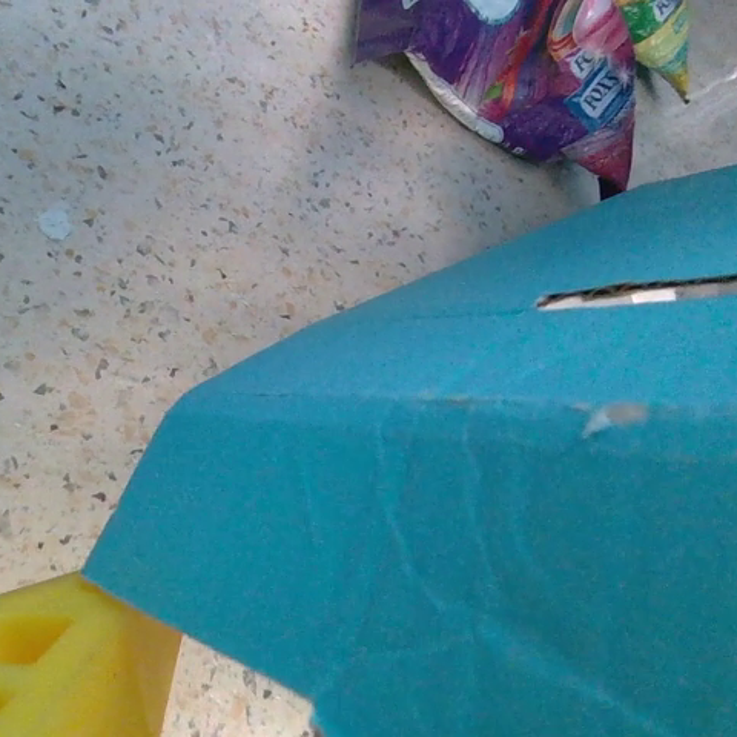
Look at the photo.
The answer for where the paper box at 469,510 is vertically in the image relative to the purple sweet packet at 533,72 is down.
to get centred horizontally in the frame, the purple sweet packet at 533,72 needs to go left.
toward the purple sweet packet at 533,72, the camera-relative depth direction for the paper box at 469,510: farther
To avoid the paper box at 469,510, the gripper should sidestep left.
